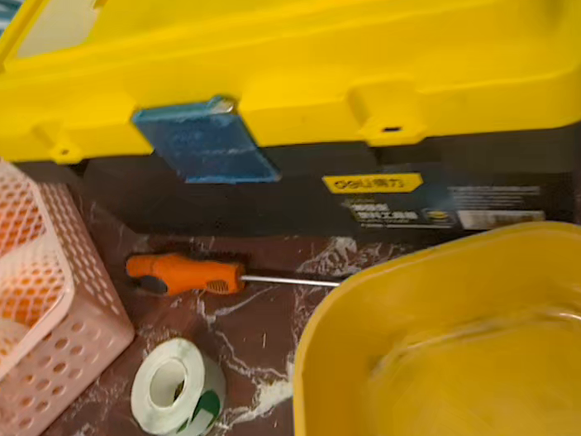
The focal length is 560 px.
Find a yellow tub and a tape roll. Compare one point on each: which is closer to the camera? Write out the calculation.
Yellow tub: pixel (516, 340), depth ≈ 29.3 cm
Tape roll: pixel (179, 385), depth ≈ 35.6 cm
Compare the depths: 29.3 < 35.6
Answer: yellow tub
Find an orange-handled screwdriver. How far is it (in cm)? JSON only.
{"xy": [163, 275], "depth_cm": 40.2}
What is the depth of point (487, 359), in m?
0.294
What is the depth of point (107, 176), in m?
0.378
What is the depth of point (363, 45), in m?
0.220
